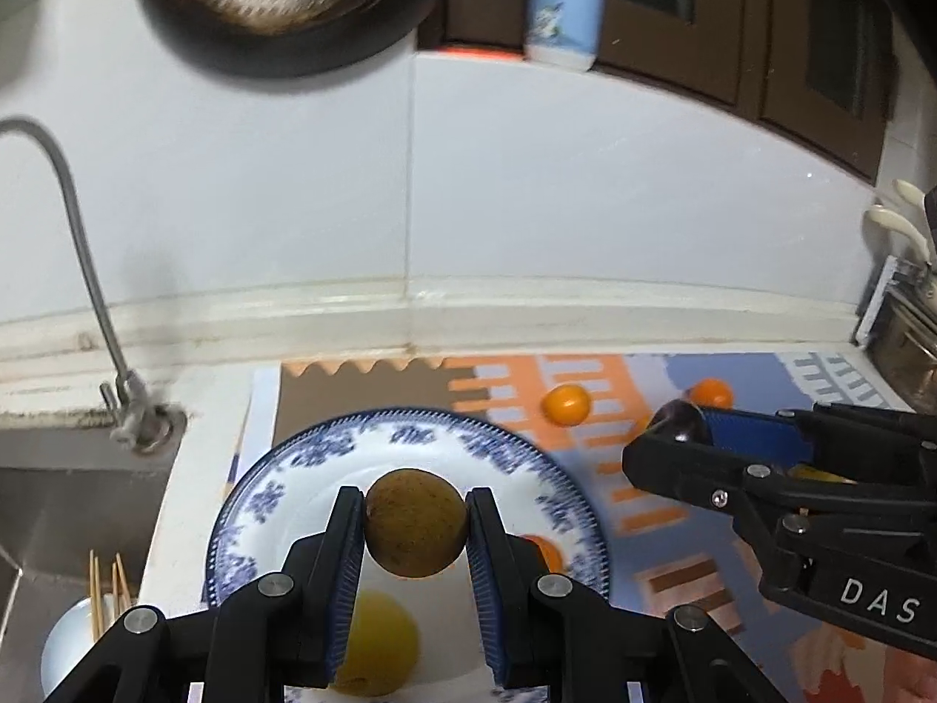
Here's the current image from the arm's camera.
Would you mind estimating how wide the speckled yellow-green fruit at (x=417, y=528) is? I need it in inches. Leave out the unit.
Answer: 0.9
